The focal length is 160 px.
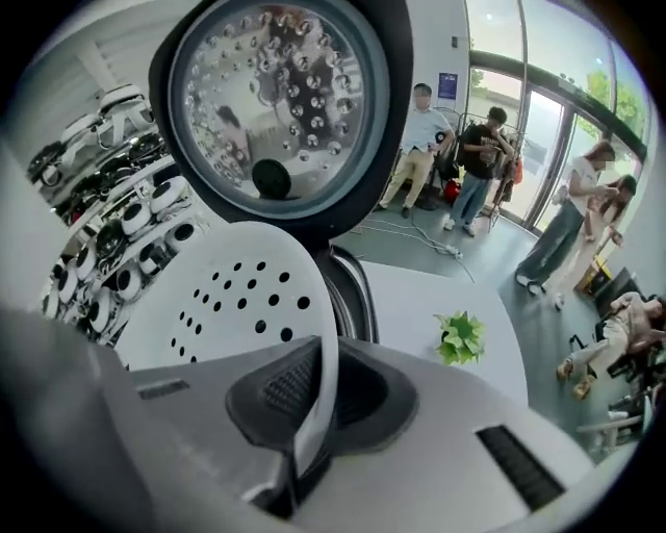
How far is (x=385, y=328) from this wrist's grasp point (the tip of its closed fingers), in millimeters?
238

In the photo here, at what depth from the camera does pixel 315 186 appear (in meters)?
0.15

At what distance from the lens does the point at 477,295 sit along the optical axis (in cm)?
32.0

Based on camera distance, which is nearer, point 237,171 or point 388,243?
point 237,171

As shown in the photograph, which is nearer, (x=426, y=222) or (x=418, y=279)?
(x=418, y=279)

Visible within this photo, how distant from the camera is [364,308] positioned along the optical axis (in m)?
0.15

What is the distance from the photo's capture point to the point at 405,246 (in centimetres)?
156.2

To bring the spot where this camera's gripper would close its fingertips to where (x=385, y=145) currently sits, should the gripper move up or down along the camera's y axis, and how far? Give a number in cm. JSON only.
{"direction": "up", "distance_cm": 13.8}

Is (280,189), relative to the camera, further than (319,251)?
No

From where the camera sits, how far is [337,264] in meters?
0.19

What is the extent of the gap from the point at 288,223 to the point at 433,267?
5.080ft

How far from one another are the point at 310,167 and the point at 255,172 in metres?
0.07

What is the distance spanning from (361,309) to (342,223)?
3.51 inches

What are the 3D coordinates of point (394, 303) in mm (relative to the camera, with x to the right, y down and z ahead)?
(142, 96, 334)

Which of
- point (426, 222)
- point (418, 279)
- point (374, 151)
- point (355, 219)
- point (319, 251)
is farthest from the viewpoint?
point (426, 222)

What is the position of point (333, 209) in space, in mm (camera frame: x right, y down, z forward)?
(1, -51, 151)

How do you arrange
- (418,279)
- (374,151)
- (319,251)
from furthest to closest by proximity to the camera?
(418,279)
(319,251)
(374,151)

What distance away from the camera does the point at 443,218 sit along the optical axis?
1939 mm

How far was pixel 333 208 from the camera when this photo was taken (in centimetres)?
15.0

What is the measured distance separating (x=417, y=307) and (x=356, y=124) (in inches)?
13.90

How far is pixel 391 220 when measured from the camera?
1.91 m

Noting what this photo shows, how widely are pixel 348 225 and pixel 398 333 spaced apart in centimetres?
25.3

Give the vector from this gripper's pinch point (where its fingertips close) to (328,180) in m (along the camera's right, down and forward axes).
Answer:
(0.004, -0.128, 0.031)

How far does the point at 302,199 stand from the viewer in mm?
158

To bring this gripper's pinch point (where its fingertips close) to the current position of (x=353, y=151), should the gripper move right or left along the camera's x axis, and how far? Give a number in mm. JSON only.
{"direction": "right", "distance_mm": 24}

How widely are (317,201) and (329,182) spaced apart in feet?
0.07

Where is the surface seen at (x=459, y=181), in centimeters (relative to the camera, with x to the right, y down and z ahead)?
(222.2, -138.5, 211.6)
